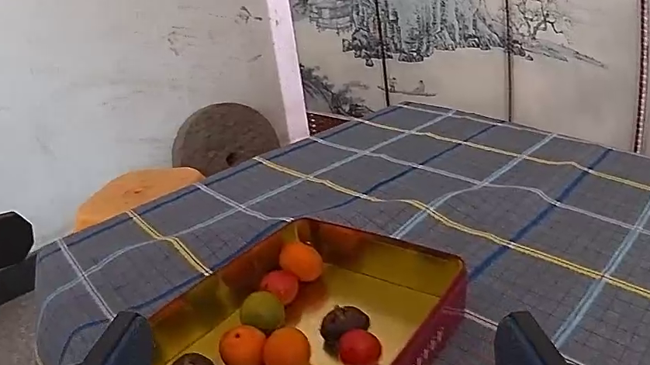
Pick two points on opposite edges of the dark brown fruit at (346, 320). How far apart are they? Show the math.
Actual size: about 3.6 cm
Opposite edges: (321, 333), (364, 311)
Size in the image = sqrt((364 - 321)^2 + (333 - 311)^2) = 48 px
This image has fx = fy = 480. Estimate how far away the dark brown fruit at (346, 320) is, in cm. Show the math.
Distance = focal length * actual size / size in the image = 480 * 3.6 / 48 = 36.0 cm
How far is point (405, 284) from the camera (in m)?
0.403
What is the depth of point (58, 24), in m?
1.413
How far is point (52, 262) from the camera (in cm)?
51.9
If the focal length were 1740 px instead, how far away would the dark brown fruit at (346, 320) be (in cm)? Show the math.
Distance = focal length * actual size / size in the image = 1740 * 3.6 / 48 = 130.5 cm
